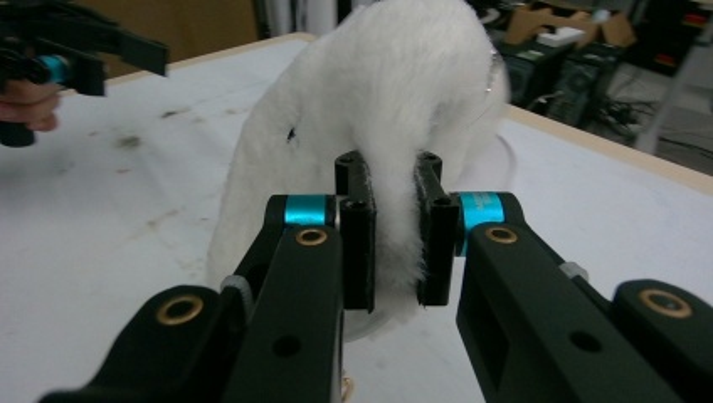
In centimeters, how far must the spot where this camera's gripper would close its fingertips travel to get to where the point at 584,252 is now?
21.8

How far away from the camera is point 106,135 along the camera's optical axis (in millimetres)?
397

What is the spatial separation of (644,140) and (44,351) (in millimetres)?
1931

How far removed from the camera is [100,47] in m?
0.277

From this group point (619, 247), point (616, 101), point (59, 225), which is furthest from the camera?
point (616, 101)

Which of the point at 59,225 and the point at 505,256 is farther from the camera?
the point at 59,225

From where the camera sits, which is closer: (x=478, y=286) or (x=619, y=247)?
(x=478, y=286)

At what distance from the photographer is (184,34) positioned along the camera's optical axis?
64.47 inches

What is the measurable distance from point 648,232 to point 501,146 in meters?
0.134

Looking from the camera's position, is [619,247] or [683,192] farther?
[683,192]

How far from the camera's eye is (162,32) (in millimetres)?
1584

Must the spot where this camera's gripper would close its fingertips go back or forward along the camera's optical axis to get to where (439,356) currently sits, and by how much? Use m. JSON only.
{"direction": "forward", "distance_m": 0.092}

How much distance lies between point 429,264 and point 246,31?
198.9 centimetres

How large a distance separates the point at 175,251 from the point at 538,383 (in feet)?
0.874

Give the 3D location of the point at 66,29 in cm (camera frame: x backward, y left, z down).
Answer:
(-26.5, 21.1, -12.6)

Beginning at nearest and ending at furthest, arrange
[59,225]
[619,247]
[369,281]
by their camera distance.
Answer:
[369,281]
[619,247]
[59,225]

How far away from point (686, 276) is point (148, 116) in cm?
52.6

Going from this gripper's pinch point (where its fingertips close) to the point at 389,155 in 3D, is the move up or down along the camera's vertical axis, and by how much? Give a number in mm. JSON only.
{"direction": "up", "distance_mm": 19}

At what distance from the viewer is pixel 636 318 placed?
5.9cm

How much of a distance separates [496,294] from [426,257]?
2.9cm

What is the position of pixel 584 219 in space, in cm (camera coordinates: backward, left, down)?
(-28.9, -18.1, 1.4)

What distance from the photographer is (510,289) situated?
2.42 inches

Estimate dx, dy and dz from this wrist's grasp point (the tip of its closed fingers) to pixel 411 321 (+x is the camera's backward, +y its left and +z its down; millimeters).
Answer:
(-109, -25, 67)

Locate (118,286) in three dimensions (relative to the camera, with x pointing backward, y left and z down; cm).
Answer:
(-24.3, 15.9, 5.7)

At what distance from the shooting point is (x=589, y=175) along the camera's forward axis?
1.095ft

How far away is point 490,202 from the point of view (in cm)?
9.2

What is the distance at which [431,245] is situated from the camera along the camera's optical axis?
9.1cm
